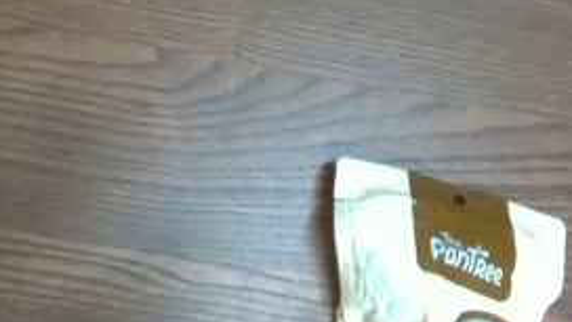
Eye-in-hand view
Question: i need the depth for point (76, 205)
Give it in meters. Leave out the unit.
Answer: 0.384

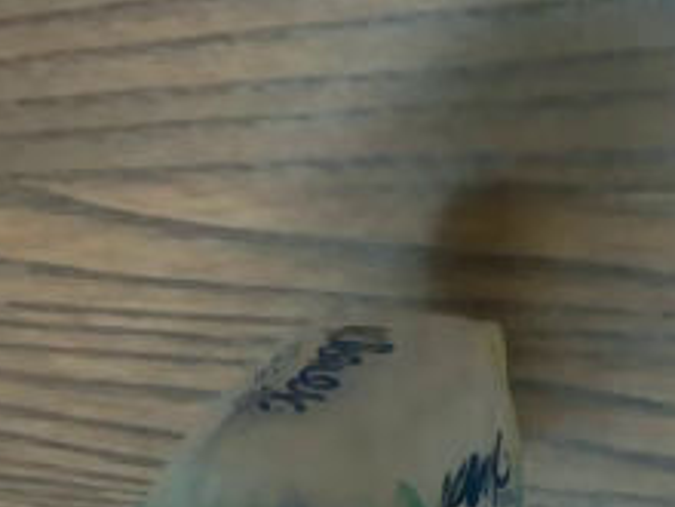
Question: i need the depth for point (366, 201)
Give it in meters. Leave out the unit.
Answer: 0.174

